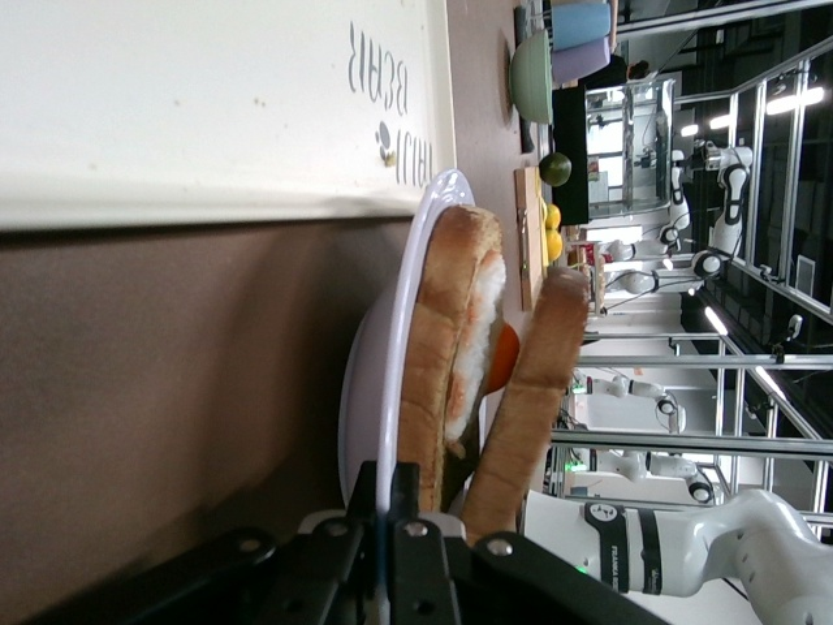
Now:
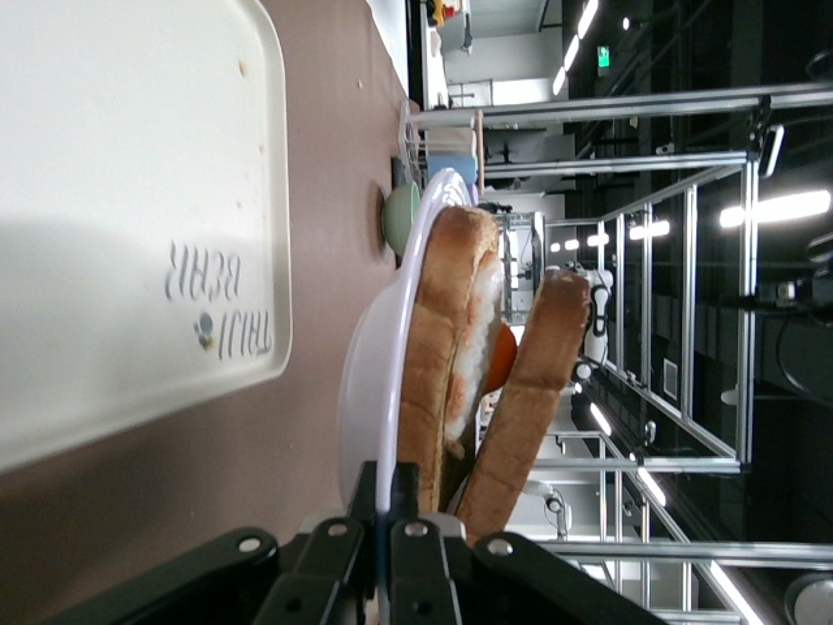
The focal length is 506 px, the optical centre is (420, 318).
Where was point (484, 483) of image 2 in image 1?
moved
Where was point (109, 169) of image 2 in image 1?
out of view
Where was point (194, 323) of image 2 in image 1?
[375, 130]
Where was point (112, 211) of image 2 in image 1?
out of view
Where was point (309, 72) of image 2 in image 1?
out of view
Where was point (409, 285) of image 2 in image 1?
moved
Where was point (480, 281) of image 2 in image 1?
moved
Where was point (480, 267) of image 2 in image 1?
moved
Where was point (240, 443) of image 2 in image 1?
hidden
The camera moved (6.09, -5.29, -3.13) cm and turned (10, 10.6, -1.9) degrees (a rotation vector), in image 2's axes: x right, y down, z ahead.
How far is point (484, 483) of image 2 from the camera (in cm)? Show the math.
Same point in image 1: it moved, so can't triangulate
Depth ≈ 19.3 cm
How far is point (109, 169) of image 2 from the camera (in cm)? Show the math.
Same point in image 1: out of view, so can't triangulate
Depth ≈ 21.8 cm
